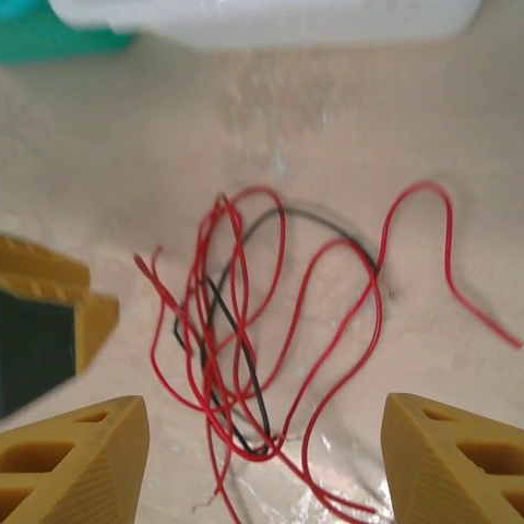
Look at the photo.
- i need the depth for the teal basket at (8,32)
No need to be exact.
- 0.32 metres
- Compared with the jaws, is the white basket at (238,32) on the left or the right?
- left
- What's the sideways correction so the jaws line up with the teal basket at (8,32)? No need to be exact.
- left 0.20 metres
- camera image wise should i go up or down to be aiming at the white basket at (238,32)
- up
